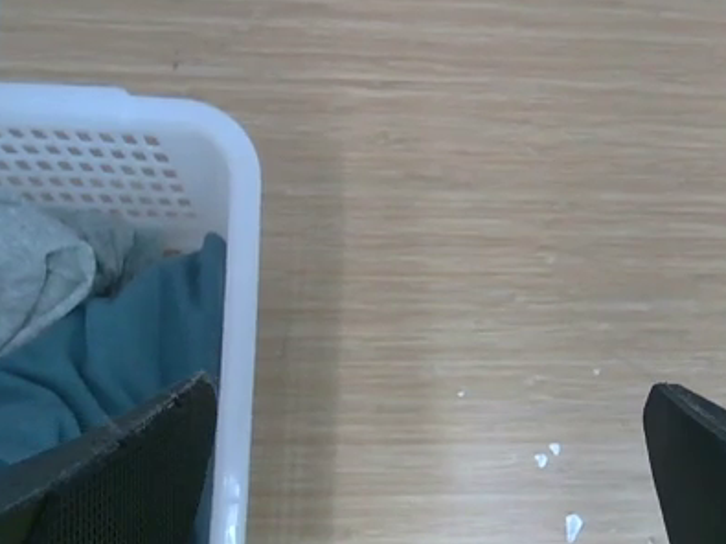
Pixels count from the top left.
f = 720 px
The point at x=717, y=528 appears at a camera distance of 0.103 m.
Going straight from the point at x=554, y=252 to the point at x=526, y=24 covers 0.149 m.
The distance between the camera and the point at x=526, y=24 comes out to 0.454 m.
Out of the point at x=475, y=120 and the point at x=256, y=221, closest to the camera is the point at x=256, y=221.
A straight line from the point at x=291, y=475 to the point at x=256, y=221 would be 0.157 m long.
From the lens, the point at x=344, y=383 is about 0.413 m away.
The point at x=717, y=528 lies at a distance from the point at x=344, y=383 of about 0.318 m.
